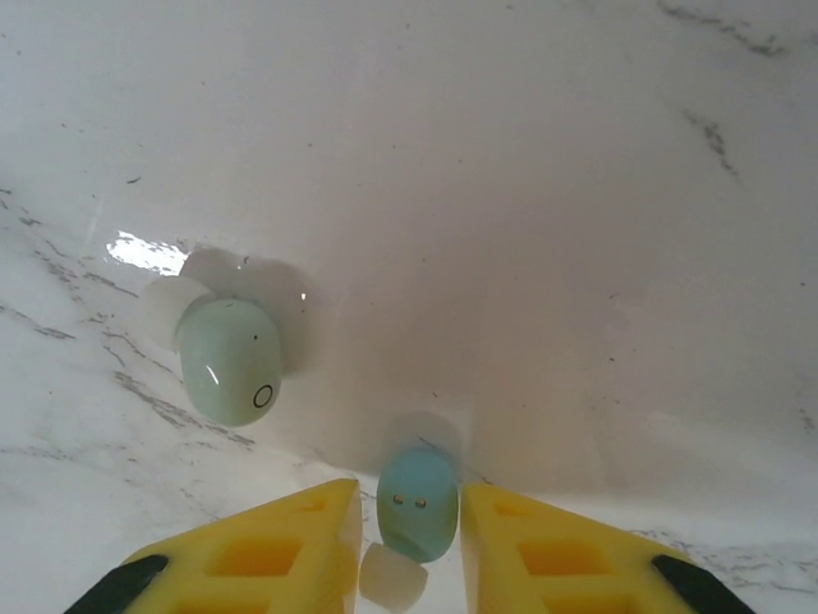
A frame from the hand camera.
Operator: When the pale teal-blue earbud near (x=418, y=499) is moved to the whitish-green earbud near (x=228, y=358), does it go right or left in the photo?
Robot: left
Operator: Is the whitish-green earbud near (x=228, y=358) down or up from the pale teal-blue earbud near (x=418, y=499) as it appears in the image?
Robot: up
